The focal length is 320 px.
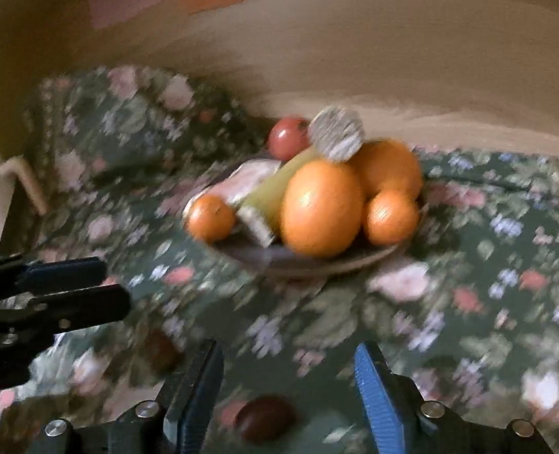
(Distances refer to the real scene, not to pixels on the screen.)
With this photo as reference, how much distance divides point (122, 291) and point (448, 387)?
0.547 feet

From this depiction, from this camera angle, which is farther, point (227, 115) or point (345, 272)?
point (227, 115)

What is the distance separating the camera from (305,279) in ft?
0.68

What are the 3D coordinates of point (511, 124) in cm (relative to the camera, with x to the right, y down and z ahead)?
(27.5, -13.5, 29.5)

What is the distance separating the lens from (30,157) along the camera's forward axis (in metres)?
0.34

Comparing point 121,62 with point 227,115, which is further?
point 121,62

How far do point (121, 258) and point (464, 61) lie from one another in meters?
0.41

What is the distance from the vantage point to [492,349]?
5.29 inches

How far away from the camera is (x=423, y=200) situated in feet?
0.74

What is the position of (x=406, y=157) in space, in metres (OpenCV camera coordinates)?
(0.090, -0.052, 0.212)

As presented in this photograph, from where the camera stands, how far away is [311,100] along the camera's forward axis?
14.94 inches

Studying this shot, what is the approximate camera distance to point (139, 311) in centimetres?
20.3

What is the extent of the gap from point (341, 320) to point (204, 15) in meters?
0.40

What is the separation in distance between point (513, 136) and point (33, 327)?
18.15 inches

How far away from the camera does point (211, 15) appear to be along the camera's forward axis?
1.125ft

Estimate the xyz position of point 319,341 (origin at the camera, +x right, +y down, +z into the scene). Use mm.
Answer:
(21, 62, 163)

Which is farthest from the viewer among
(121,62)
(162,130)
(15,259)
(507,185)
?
(121,62)

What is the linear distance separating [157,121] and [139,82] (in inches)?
2.20

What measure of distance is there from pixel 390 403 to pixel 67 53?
0.65 meters

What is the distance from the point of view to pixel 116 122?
332 millimetres

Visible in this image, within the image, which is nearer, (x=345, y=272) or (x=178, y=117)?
(x=345, y=272)

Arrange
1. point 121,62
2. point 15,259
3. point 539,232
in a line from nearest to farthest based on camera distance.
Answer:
point 15,259, point 539,232, point 121,62

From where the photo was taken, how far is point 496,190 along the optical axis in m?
0.26
